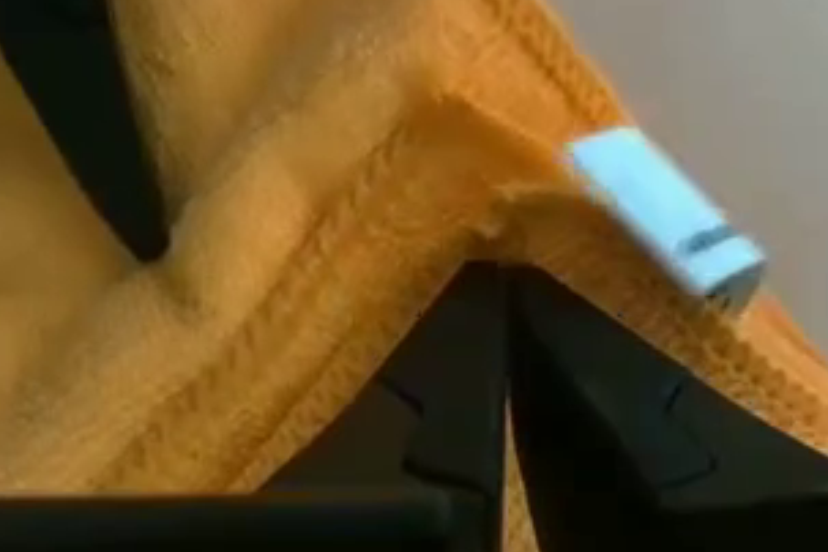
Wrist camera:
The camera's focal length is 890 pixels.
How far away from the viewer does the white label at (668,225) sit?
11.2 centimetres
